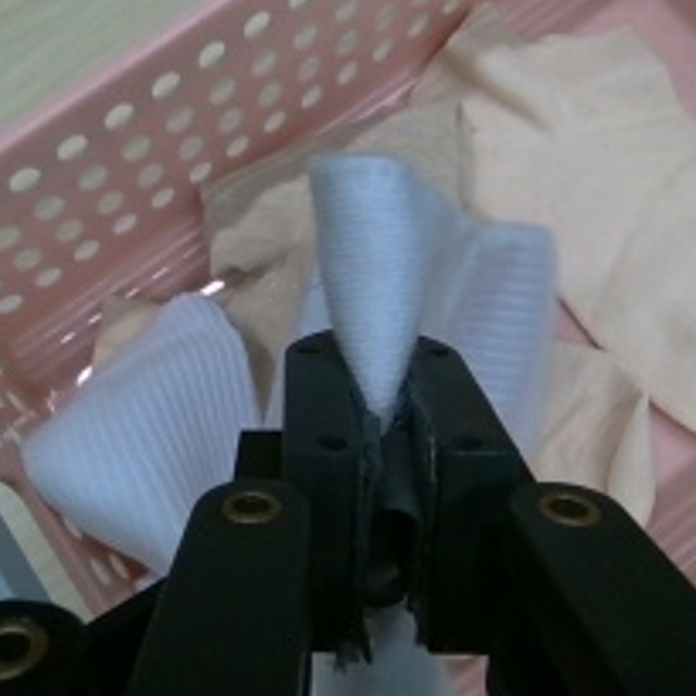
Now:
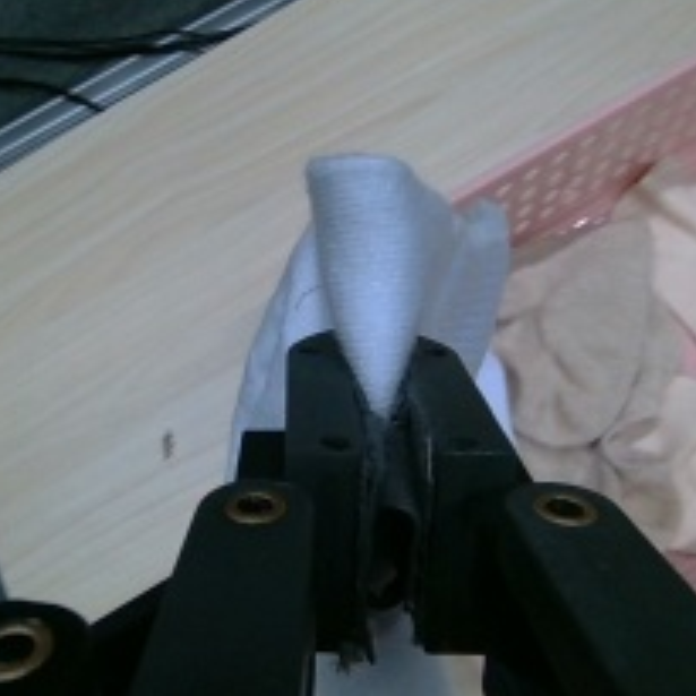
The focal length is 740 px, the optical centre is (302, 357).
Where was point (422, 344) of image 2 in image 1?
on the gripper
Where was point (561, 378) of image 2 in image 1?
hidden
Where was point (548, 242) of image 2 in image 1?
[317, 144]
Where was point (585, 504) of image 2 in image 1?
on the gripper
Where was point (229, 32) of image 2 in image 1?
out of view
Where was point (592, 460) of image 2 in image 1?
hidden
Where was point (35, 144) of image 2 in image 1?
out of view
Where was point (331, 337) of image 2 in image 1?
on the gripper
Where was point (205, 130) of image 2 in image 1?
out of view
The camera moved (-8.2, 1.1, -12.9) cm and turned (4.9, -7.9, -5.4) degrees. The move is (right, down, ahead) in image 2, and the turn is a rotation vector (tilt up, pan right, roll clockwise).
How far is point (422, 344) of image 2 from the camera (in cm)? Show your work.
Match in image 1: it moves with the camera, so can't triangulate
Depth ≈ 12.4 cm
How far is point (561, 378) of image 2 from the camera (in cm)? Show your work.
Match in image 1: hidden, so can't triangulate
Depth ≈ 34.9 cm
